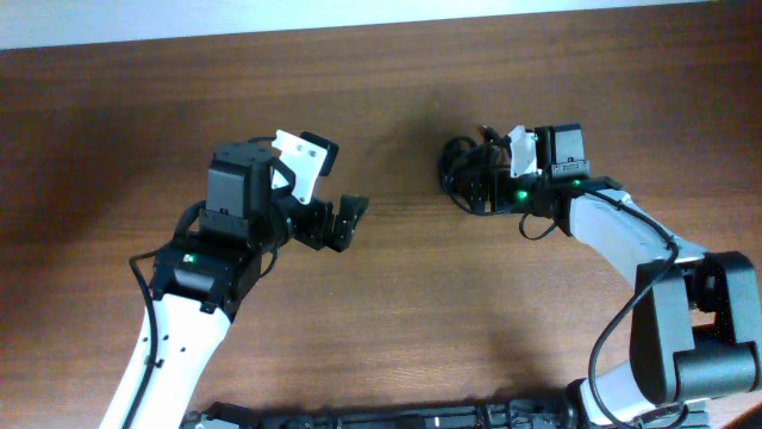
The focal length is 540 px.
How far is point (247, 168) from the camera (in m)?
0.51
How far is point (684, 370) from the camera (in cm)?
45.3
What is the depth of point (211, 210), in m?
0.53
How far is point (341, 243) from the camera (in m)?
0.65
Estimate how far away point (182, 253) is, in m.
0.49
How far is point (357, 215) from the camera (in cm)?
68.9
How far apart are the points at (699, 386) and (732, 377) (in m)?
0.03
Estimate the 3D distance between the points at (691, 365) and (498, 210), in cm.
39.6
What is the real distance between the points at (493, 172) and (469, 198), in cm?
6.9
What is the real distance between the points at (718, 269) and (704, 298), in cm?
3.0
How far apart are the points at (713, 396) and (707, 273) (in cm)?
10.5
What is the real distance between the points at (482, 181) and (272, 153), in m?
0.39
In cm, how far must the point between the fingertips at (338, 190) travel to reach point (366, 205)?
5.3
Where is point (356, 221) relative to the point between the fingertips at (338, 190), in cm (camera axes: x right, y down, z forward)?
2.6, 4.1, -4.3
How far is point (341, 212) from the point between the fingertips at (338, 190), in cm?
9.0
